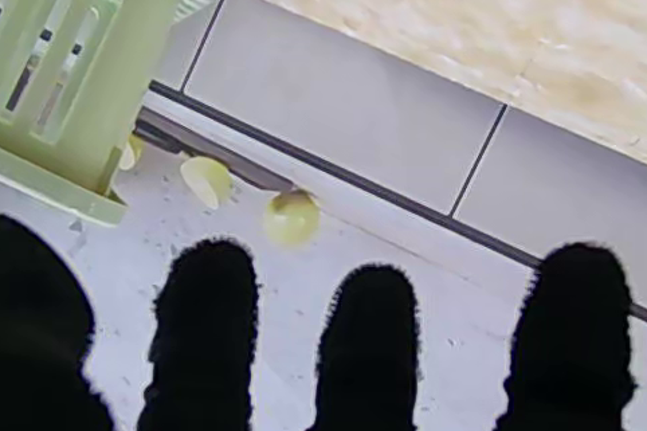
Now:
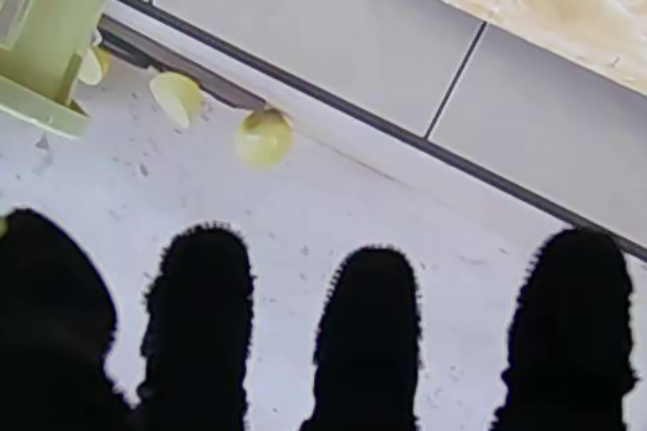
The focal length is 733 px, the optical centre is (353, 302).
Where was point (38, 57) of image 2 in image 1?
[80, 151]
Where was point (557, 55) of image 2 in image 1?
[578, 136]
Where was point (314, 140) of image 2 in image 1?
[341, 219]
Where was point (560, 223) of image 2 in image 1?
hidden
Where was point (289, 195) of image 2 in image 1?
[316, 274]
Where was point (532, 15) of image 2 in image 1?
[552, 99]
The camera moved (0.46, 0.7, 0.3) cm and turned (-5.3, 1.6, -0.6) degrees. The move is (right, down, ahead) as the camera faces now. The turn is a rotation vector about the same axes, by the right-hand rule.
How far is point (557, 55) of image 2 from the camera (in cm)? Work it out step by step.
Match in image 1: (578, 136)
Lens distortion: small
Corrected for the turn = (578, 136) rotated by (5.3, -1.6, 0.6) degrees = (563, 67)
Disparity in y = 67 - 55 = 12 px
Pixels from centre = 67 - 302 = -235 px
Depth = (focal length * move down - pixels from centre * move ahead) / disparity = (733 * 0.7 - (-235) * 0.3) / 12 = (513.1 - (-70.5)) / 12 = 583.6 / 12 = 48.6 cm
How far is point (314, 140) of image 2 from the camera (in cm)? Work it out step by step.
Match in image 1: (341, 219)
Lens distortion: small
Corrected for the turn = (341, 219) rotated by (5.3, -1.6, 0.6) degrees = (321, 149)
Disparity in y = 149 - 140 = 9 px, too small to triangulate
Depth by eye ~ 54.6 cm
